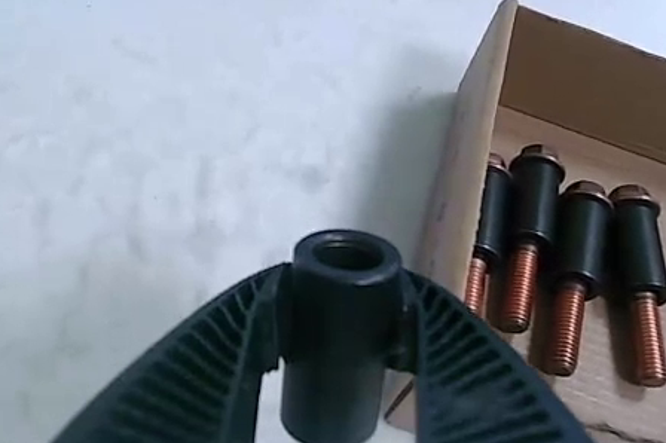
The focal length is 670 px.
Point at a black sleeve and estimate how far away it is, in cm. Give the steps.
Pixel: (341, 347)
Edge pixels: (283, 328), (395, 351)
Size in the image = √((395 − 283)² + (351 − 328)²) = 114 px
Real size ≈ 2.2 cm
Depth = focal length × real size ÷ size in the image = 670 × 2.2 ÷ 114 = 12.9 cm
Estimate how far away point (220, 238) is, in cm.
21.6
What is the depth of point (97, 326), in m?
0.190
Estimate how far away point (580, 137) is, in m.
0.288
